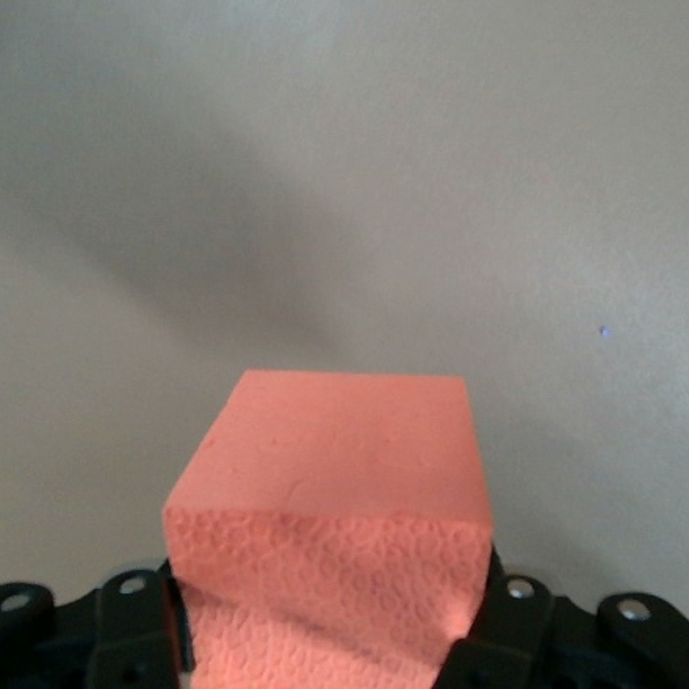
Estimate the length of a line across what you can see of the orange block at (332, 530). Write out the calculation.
True size ≈ 5.9 cm
Opposite edges: (165, 530), (490, 530)
Size in the image = 490 − 165 = 325 px
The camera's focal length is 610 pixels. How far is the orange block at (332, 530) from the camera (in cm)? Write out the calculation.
Depth = focal length × true size ÷ size in the image = 610 × 5.9 ÷ 325 = 11.1 cm
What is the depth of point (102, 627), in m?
0.100
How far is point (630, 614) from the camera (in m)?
0.105
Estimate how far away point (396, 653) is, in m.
0.116
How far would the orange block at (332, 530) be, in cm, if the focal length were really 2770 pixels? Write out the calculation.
Depth = focal length × true size ÷ size in the image = 2770 × 5.9 ÷ 325 = 50.3 cm
